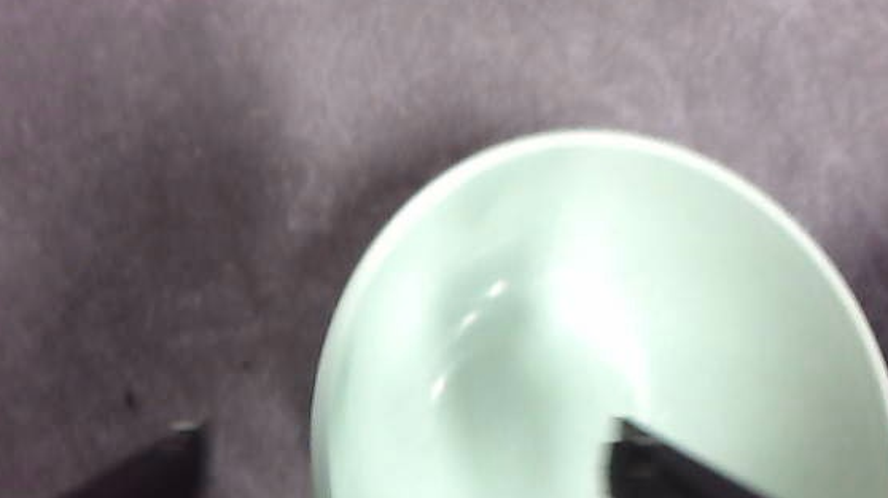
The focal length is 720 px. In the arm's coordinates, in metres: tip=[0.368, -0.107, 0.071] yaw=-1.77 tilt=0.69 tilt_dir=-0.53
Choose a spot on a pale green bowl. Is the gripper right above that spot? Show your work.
Pale green bowl: pixel (584, 277)
Going straight down, the gripper lands at: (365, 459)
Offset right in the image: about 0.065 m
Offset up in the image: about 0.052 m
Image right, in the arm's axes = (cos(yaw), sin(yaw)) = (cos(-1.77), sin(-1.77)) = (-0.198, -0.980)
Image up, in the arm's axes = (-sin(yaw), cos(yaw)) = (0.980, -0.198)
Move = offset right * image right + offset up * image up = 0.065 * (-0.198, -0.980) + 0.052 * (0.980, -0.198) = (0.038, -0.074) m
New position = tip + move = (0.368, -0.107) + (0.038, -0.074) = (0.406, -0.181) m
Length of the move = sqrt(0.038^2 + (-0.074)^2) = 0.083 m
Lined up (within 0.02 m)? 0.083 >= 0.02, so no
